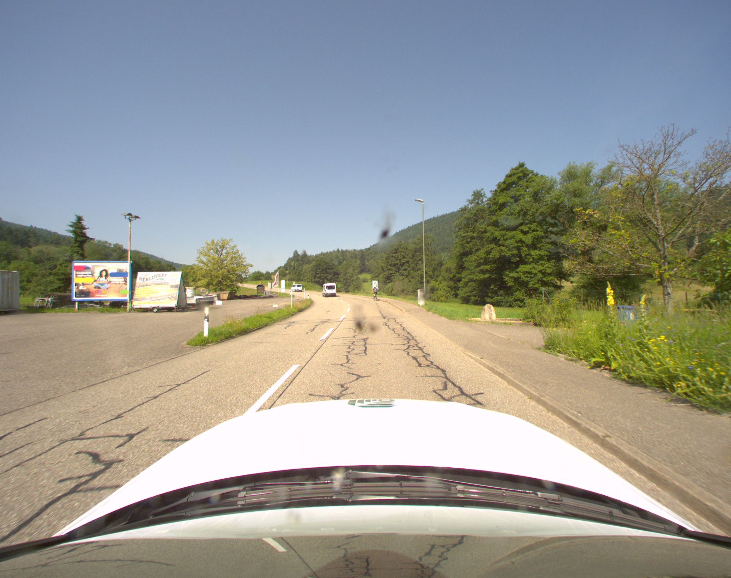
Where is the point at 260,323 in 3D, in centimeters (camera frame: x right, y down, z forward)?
(-504, 164, 1387)

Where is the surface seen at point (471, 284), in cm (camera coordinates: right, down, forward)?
(1817, -84, 4931)

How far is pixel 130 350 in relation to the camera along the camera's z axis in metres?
8.33

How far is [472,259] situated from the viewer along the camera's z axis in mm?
50774

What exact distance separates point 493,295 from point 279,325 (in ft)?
123

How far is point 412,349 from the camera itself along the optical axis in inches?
277

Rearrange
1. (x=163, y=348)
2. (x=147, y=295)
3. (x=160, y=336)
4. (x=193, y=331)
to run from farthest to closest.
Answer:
1. (x=147, y=295)
2. (x=193, y=331)
3. (x=160, y=336)
4. (x=163, y=348)

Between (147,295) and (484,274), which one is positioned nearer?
(147,295)

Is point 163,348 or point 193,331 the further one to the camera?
point 193,331

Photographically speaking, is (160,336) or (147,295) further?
(147,295)

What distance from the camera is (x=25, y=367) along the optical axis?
645cm

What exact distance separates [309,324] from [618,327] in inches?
454

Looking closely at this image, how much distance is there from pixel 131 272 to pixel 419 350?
2345 centimetres

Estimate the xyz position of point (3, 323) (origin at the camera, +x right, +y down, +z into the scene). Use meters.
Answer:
(-16.76, 1.60, 13.47)

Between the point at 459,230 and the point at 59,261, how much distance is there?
184 feet

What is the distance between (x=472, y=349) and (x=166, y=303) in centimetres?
2137

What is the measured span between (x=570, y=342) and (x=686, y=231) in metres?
12.6

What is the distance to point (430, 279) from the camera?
2750 inches

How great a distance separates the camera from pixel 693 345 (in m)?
3.54

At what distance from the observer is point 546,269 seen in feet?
126

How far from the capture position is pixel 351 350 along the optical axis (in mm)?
7144

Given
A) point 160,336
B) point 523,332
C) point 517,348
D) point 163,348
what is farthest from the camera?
point 160,336

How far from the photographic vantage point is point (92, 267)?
2077 centimetres
